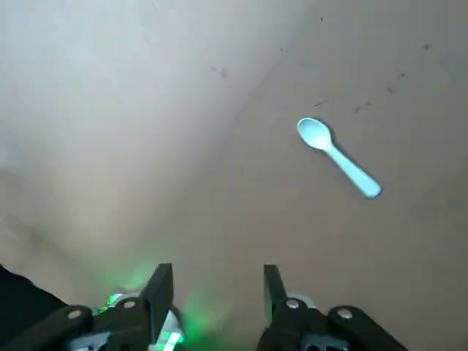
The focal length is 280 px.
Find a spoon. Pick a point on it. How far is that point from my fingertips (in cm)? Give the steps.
Where the fingertips would meet: at (219, 275), depth ≈ 15.6 cm
Spoon: at (314, 131), depth ≈ 38.9 cm
Ahead = object depth − fingertip depth = 38.9 − 15.6 = 23.3 cm
Right of the fingertips ≈ 11.8 cm
Down from the fingertips ≈ -11.6 cm
Straight-line distance = √(ahead² + right² + down²) = √(23.3² + 11.8² + (-11.6)²) = 28.6 cm
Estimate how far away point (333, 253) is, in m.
0.47
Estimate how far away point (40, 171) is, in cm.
55.6
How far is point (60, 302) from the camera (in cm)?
72.9
